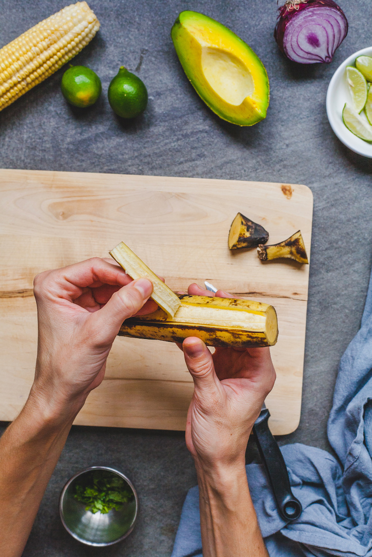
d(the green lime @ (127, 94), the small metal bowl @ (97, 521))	493 millimetres
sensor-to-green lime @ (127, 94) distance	603 millimetres
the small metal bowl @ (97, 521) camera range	609 millimetres
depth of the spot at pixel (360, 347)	632 millimetres
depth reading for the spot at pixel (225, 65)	617 millimetres
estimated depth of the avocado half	621 millimetres
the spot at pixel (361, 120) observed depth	630 millimetres
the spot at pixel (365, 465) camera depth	606 millimetres
